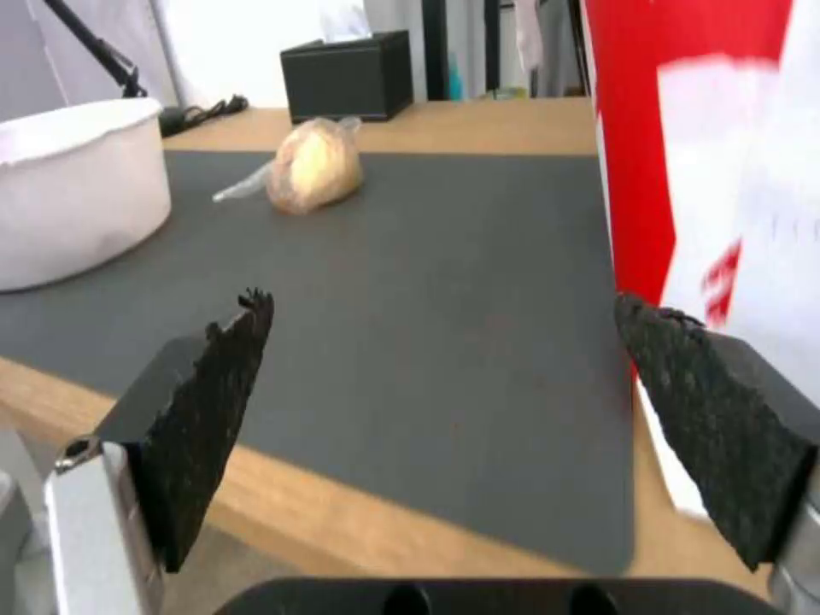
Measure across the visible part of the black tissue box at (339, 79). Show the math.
Real size ≈ 22.9 cm
Edges: (285, 84), (411, 73)
Size in pixels = sqrt((411 - 285)^2 + (84 - 73)^2) = 126 px
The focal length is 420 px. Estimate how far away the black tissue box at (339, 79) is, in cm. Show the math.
Depth = focal length * real size / size in pixels = 420 * 22.9 / 126 = 76.3 cm
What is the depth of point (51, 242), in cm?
38.3
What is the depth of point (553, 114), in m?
0.626
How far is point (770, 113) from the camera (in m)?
0.127
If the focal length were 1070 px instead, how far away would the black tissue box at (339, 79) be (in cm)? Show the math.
Depth = focal length * real size / size in pixels = 1070 * 22.9 / 126 = 194.5 cm
